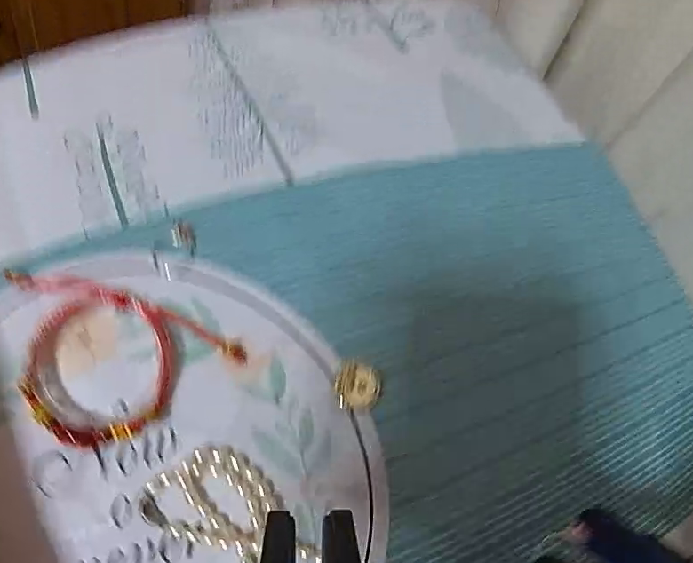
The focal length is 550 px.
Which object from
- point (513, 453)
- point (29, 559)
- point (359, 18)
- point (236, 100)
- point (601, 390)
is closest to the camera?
point (29, 559)

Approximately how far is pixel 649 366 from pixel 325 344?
18.4 cm

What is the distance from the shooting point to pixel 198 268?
0.754 feet

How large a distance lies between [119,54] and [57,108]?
0.174ft

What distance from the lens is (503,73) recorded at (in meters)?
0.354

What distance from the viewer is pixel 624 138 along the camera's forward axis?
0.325 meters

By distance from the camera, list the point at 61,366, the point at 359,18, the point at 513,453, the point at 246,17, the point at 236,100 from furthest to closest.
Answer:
1. the point at 359,18
2. the point at 246,17
3. the point at 236,100
4. the point at 513,453
5. the point at 61,366

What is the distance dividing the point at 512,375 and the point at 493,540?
0.076m

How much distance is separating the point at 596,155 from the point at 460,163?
4.61 inches

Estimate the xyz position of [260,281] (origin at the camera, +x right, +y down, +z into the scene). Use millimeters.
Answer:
(-37, 0, 234)

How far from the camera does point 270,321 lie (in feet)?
0.743

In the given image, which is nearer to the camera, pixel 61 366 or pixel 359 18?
pixel 61 366

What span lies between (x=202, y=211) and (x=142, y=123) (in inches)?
2.58

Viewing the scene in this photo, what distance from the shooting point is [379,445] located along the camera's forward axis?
0.213 m

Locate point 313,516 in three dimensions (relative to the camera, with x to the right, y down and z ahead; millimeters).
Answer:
(-12, 88, 193)

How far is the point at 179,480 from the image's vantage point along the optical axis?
187 mm

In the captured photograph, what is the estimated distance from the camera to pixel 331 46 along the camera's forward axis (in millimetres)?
322

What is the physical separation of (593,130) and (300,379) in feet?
0.924

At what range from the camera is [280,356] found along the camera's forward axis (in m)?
0.220

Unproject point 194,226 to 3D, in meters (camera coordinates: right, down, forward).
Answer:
(-0.067, -0.026, 0.239)

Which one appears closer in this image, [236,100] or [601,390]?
[601,390]

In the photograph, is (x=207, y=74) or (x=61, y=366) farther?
(x=207, y=74)

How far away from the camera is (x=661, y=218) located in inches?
12.35
